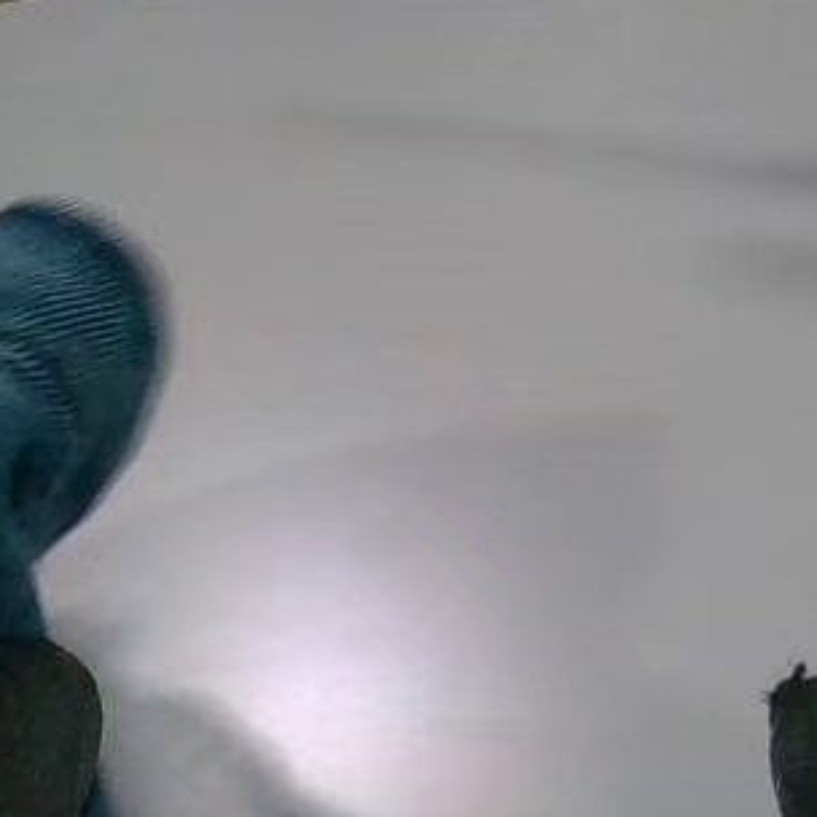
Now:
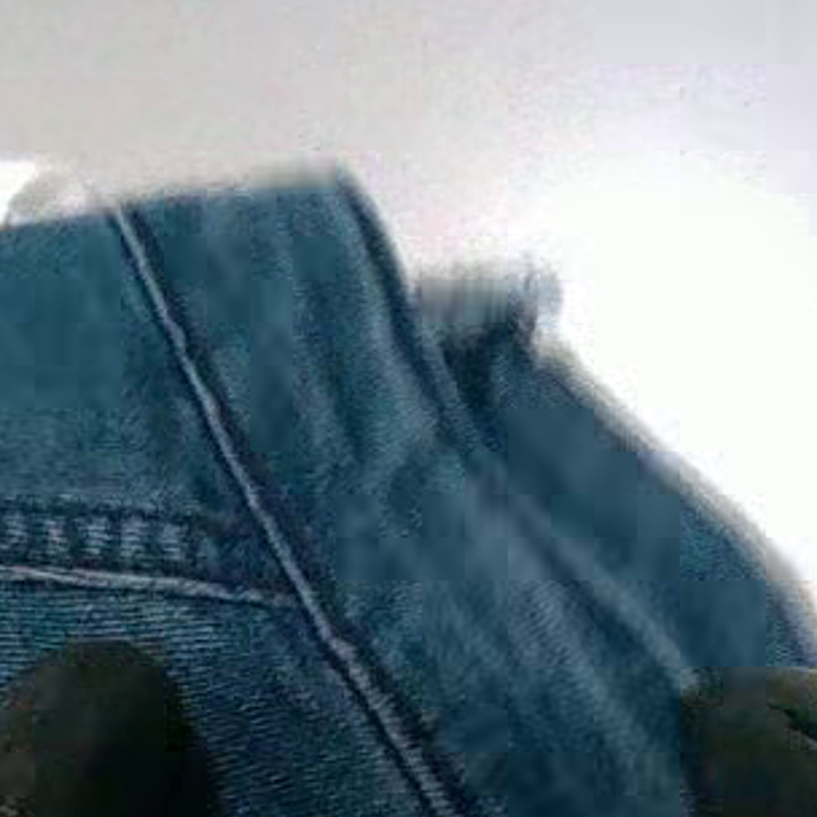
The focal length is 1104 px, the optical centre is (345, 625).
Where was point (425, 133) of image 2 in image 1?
out of view
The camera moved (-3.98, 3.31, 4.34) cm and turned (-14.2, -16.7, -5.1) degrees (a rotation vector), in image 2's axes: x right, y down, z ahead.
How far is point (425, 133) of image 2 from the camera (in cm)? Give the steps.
Same point in image 1: out of view, so can't triangulate
Depth ≈ 21.0 cm
